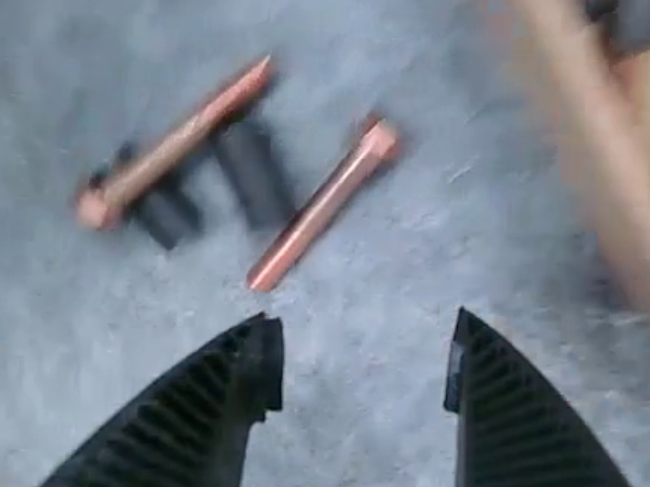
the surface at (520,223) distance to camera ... 9 in
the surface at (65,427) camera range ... 10 in
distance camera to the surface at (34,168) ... 9 in
